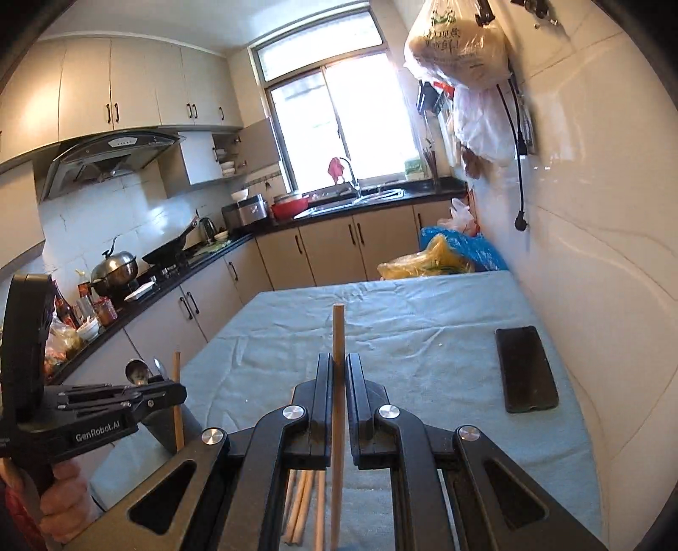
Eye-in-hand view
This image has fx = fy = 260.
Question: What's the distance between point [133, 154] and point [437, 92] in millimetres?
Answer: 1759

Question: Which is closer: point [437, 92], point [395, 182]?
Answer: point [437, 92]

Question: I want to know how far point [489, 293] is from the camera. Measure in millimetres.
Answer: 475

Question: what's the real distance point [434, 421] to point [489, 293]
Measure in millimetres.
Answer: 328

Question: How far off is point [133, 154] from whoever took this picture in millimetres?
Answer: 1001

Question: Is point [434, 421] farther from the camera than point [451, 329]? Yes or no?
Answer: no

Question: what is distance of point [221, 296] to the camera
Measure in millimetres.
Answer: 1434

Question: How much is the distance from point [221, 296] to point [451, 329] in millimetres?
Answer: 1337

